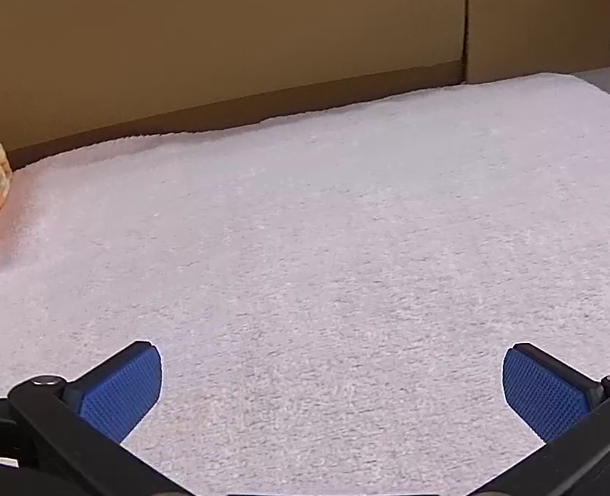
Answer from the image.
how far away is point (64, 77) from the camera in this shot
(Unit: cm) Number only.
40
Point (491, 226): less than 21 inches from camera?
yes
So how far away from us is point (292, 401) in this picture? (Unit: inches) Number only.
8
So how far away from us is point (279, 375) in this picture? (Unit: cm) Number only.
22
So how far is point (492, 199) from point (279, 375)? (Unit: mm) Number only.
162
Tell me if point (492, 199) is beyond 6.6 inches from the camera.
yes
